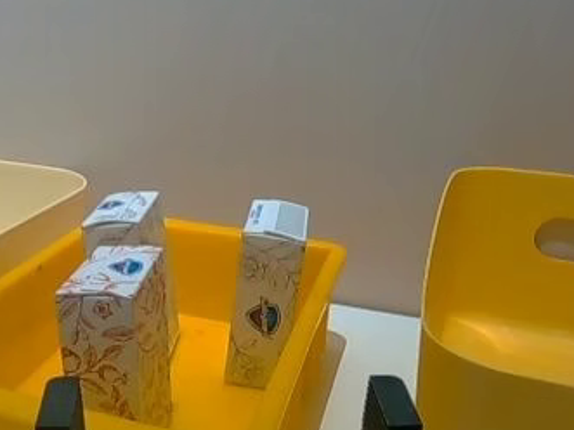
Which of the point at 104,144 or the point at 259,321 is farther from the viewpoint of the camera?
the point at 104,144

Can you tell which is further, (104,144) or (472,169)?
(104,144)

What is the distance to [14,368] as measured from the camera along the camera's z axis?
0.373 meters

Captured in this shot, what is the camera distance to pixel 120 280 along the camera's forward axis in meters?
0.297

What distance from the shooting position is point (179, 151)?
53.7 centimetres

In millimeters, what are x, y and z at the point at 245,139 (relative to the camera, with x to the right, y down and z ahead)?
(-33, -57, 523)

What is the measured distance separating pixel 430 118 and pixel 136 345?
0.939 ft

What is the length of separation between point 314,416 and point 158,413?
10.0 centimetres

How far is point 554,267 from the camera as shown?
1.631ft

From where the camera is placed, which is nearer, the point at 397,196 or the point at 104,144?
the point at 397,196

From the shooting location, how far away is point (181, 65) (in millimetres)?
516

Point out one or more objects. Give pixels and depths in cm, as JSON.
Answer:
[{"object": "cartons", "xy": [120, 332], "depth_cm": 28.7}]

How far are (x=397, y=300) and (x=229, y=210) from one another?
0.147 m

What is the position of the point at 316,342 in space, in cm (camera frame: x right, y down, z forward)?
(1.6, 7.5, 40.1)

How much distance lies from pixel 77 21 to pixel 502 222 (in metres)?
0.348

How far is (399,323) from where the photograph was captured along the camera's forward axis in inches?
20.45

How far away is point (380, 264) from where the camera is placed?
0.530 m

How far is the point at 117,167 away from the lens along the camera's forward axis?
1.814ft
